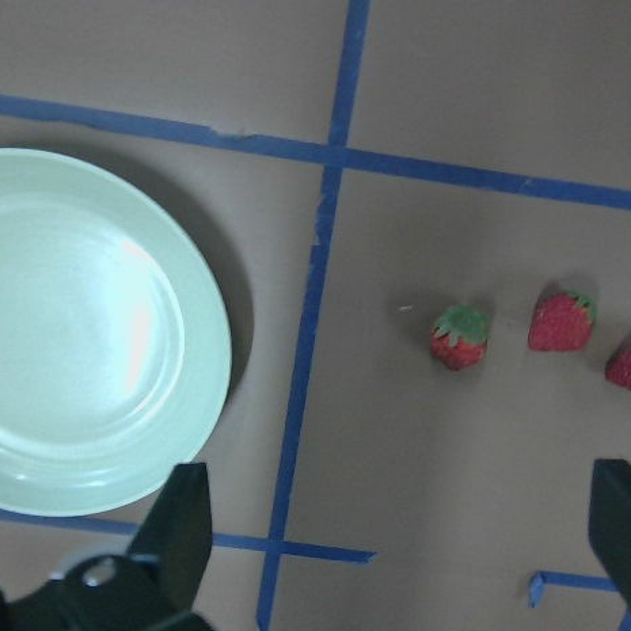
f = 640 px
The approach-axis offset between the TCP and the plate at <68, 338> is 7.0 inches.
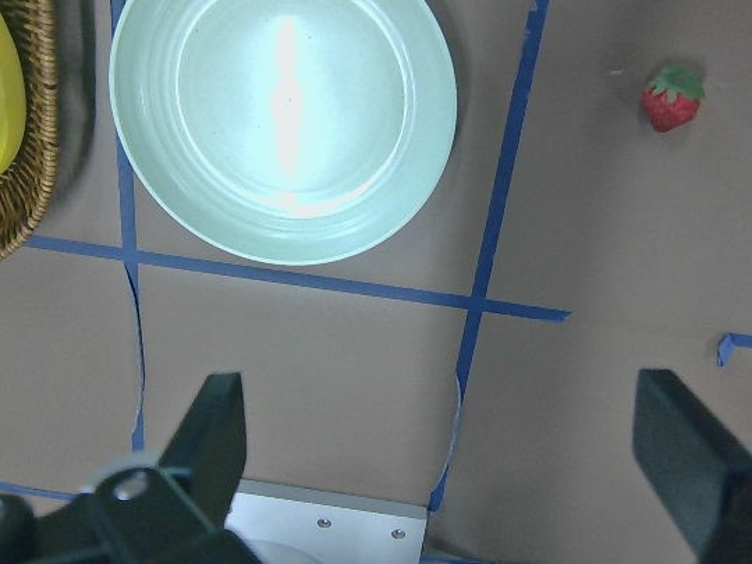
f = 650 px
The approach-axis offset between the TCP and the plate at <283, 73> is 9.3 inches.
